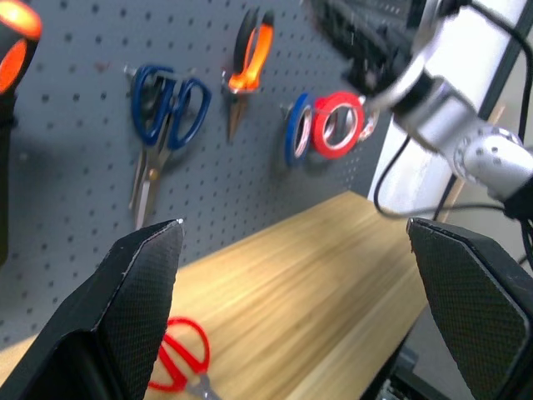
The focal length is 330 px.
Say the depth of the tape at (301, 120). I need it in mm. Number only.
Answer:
494
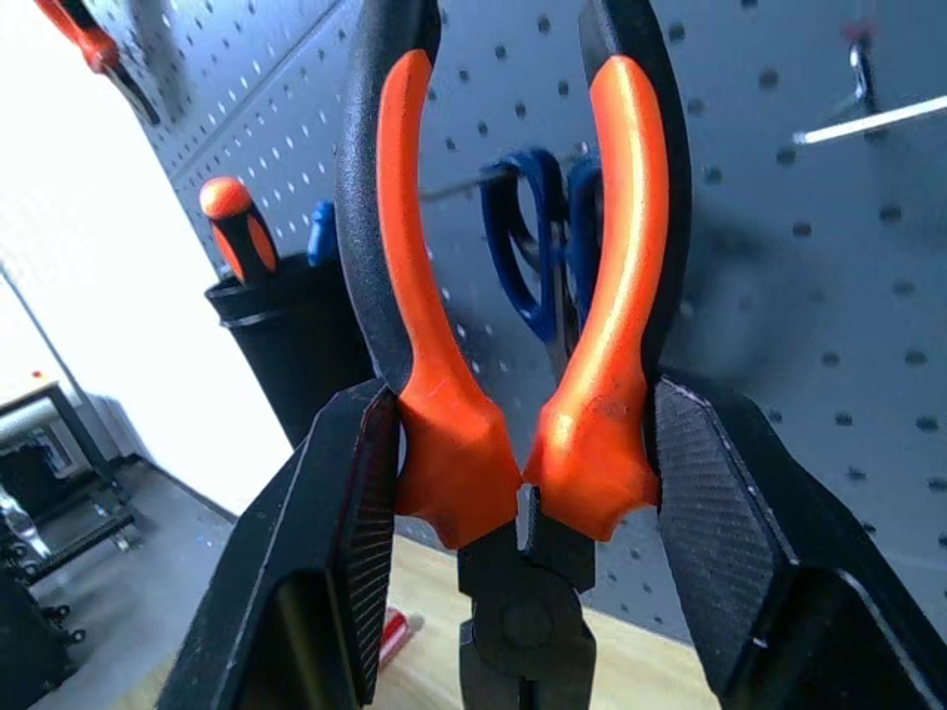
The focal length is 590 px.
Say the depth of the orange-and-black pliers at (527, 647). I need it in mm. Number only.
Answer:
91
